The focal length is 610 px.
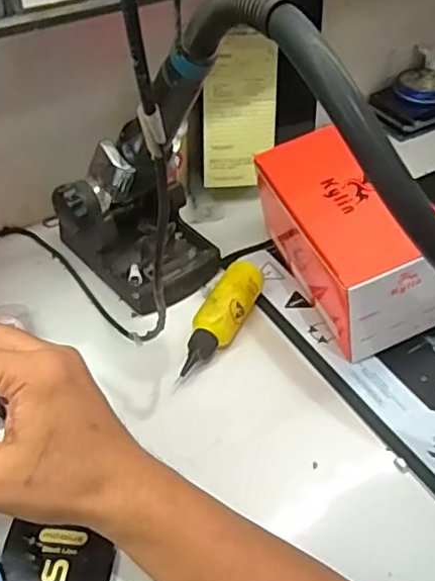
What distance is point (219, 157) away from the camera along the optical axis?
0.621 m

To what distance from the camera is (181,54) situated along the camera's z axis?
1.260 ft

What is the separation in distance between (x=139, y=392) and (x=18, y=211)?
246mm

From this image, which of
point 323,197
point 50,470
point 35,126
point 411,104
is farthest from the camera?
point 411,104

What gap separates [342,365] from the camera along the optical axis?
499 mm

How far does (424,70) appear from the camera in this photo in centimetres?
78.4

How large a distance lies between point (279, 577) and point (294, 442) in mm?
159

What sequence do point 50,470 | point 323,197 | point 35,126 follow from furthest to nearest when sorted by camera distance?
1. point 35,126
2. point 323,197
3. point 50,470

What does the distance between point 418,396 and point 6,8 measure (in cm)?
40.0

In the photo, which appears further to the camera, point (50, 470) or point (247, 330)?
point (247, 330)

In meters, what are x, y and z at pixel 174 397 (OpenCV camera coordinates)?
(-0.034, 0.085, 0.476)

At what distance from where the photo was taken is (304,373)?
1.624 ft

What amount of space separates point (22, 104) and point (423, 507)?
479mm

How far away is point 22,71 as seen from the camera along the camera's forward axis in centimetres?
55.3

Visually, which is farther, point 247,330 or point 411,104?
point 411,104

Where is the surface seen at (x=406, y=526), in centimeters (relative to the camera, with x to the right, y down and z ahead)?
(12.8, 16.0, 40.4)

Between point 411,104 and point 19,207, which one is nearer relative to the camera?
point 19,207

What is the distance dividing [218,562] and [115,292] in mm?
301

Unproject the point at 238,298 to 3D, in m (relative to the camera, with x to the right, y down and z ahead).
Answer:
(0.018, 0.007, 0.507)

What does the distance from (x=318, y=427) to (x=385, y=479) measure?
6.2 centimetres

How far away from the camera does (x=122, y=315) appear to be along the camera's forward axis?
531mm

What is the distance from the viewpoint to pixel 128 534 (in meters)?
0.306

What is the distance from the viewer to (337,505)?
16.18 inches
